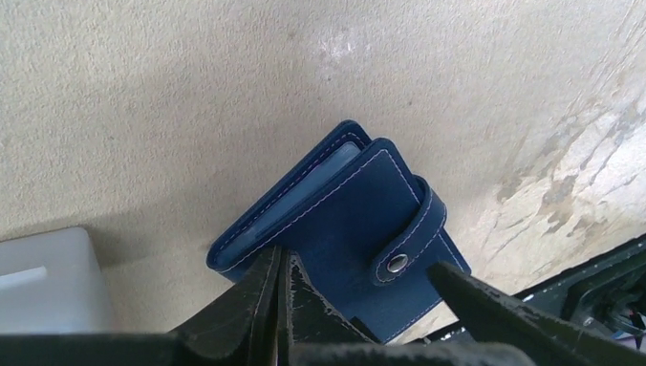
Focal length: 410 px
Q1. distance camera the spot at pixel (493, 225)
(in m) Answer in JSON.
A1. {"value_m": 0.231}

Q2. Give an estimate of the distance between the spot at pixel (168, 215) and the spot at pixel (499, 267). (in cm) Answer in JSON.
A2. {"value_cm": 20.9}

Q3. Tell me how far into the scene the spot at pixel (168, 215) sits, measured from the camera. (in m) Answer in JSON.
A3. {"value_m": 0.138}

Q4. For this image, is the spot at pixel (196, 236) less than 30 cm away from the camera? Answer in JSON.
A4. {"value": true}

